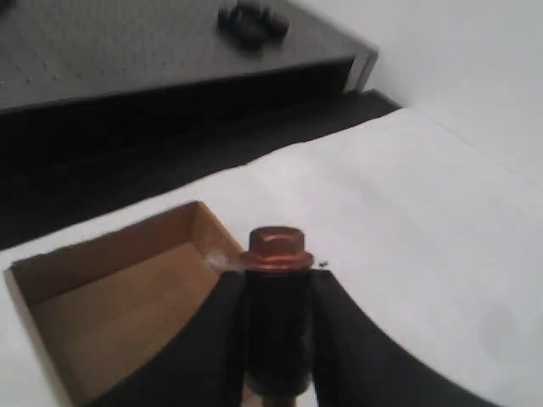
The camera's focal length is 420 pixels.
- From this vantage point, how far off is the cardboard box at (94, 253), in cm? Tell me briefly.
- It's roughly 33.4 centimeters from the lens.
- Which sits in front relative to the camera, the sleeved bolt at (275, 244) or the surface at (109, 300)? Tell me briefly.
- The sleeved bolt at (275, 244), by the look of it.
- The surface at (100, 376) is it farther from camera than the surface at (381, 249)?
- no
- Less than 90 centimeters between the lens and the surface at (50, 223)?
- yes
- how far away is the cardboard box at (94, 253) from the sleeved bolt at (275, 244)
Answer in cm. Tell me briefly.
- The distance is about 26.9 centimeters.
- depth from camera for the surface at (395, 374)
Answer in cm. Tell me briefly.
- The surface at (395, 374) sits about 6.9 centimeters away.
